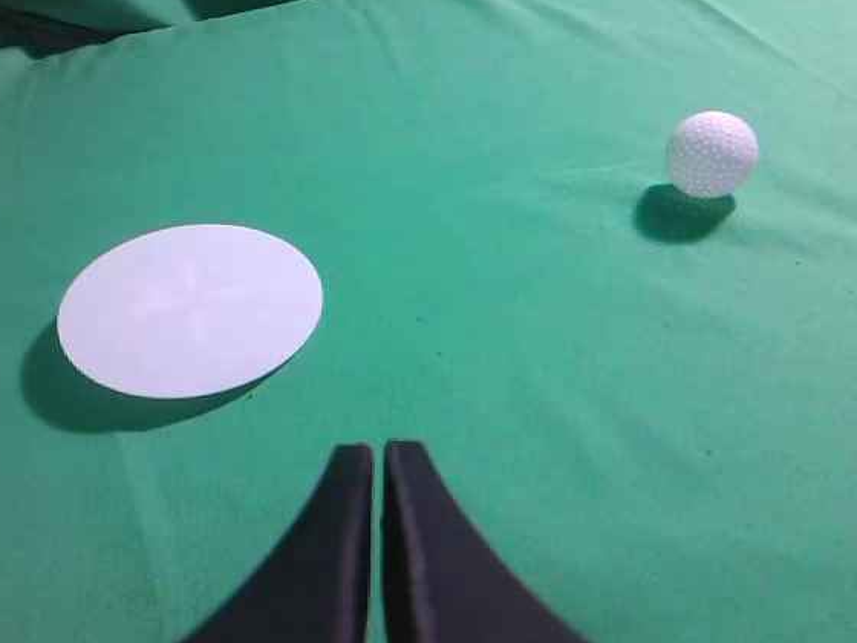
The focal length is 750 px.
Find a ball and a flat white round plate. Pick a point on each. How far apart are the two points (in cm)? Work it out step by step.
Ball: at (712, 153), depth ≈ 34.8 cm
Flat white round plate: at (192, 310), depth ≈ 34.8 cm
Gap across the image ≈ 25.0 cm
Depth gap = 34.8 − 34.8 = 0.0 cm
Total distance = √(gap across the image² + depth gap²) = √(25.0² + 0.0²) = 25.0 cm
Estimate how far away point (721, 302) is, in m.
0.31
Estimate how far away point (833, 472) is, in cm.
24.7
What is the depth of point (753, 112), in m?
0.42
